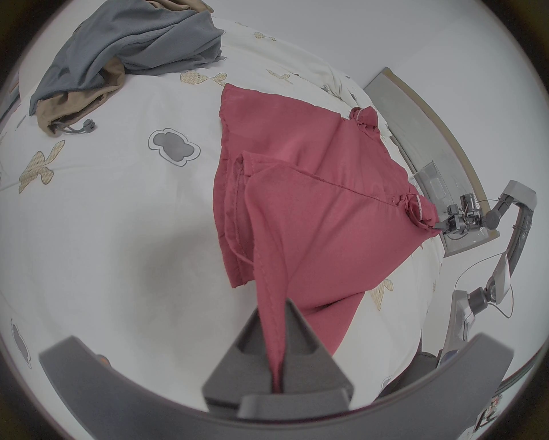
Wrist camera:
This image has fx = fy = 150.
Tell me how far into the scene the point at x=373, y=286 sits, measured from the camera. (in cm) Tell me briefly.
14.4 centimeters or so.
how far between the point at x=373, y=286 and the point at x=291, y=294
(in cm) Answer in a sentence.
That's roughly 11.2 centimeters.
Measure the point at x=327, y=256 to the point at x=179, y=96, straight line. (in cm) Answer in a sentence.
That's roughly 25.1 centimeters.
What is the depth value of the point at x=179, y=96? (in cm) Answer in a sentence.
Its depth is about 13.2 centimeters.
